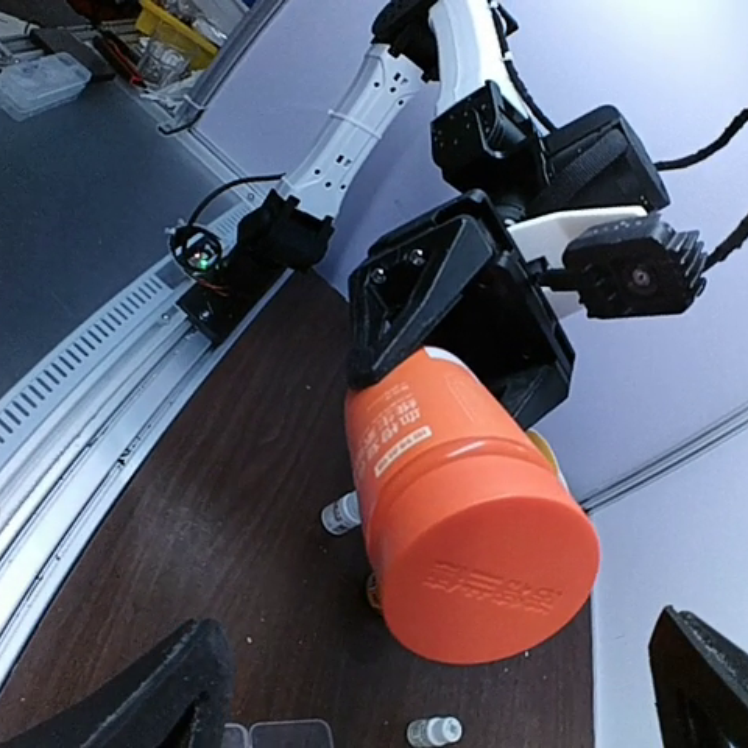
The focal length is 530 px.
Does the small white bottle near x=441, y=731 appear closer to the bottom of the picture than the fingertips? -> Yes.
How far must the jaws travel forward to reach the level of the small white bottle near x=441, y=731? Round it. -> 18 cm from the fingertips.
